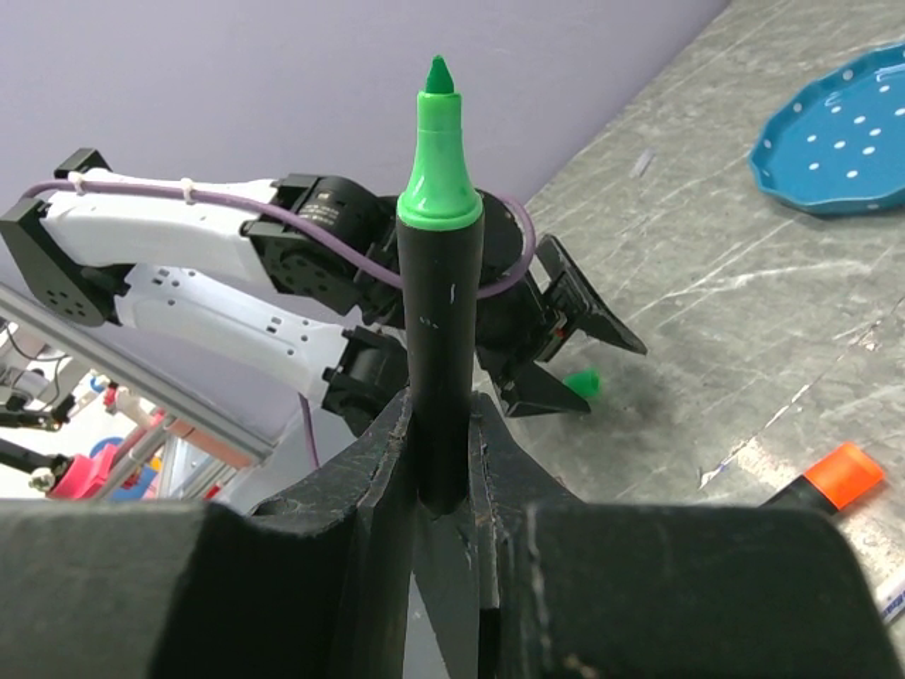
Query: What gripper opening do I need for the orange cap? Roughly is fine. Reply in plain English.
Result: 3 cm or so.
